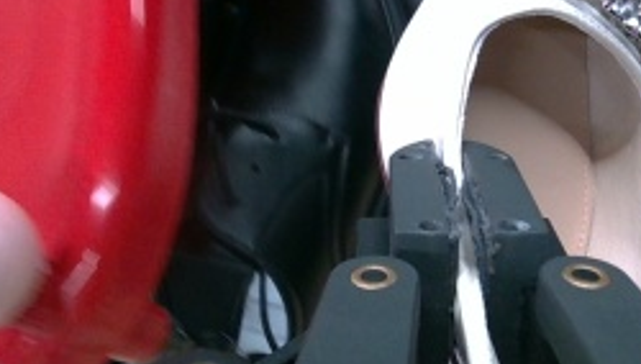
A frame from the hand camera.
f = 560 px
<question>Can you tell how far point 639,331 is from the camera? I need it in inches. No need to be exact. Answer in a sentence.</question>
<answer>Its depth is about 2 inches.</answer>
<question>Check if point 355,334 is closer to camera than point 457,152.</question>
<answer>Yes.</answer>
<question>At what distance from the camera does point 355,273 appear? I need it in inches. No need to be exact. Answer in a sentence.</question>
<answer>The camera is 3 inches from point 355,273.</answer>
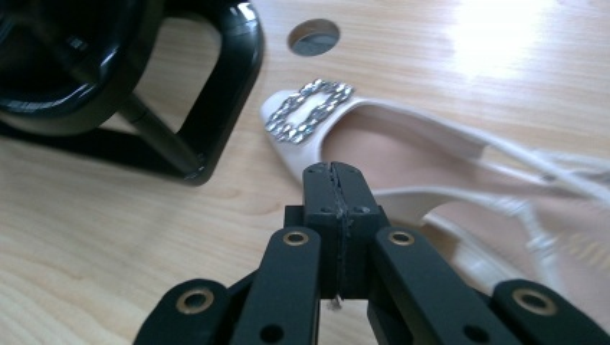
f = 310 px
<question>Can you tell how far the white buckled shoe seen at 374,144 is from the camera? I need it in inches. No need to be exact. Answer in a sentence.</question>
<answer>Its depth is about 8 inches.</answer>
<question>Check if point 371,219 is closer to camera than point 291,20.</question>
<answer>Yes.</answer>
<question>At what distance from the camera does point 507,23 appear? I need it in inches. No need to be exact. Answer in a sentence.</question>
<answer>The camera is 10 inches from point 507,23.</answer>
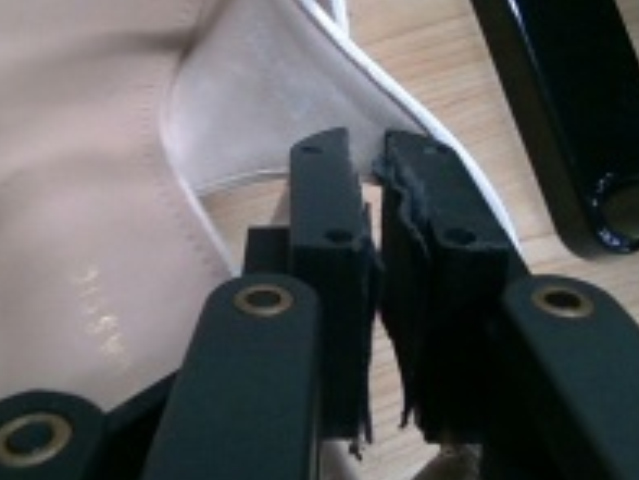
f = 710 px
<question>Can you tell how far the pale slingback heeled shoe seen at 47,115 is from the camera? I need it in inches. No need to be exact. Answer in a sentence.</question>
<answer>Its depth is about 5 inches.</answer>
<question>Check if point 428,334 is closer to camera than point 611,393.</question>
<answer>No.</answer>
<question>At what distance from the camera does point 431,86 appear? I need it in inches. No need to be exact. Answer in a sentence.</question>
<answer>The camera is 7 inches from point 431,86.</answer>
